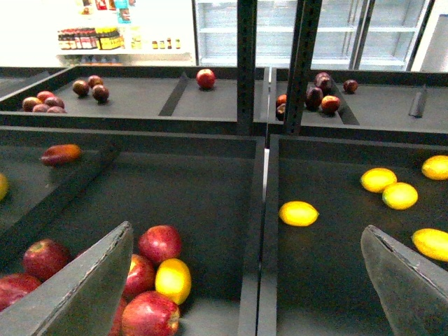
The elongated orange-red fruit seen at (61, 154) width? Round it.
6 cm
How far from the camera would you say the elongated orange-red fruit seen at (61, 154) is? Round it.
86 cm
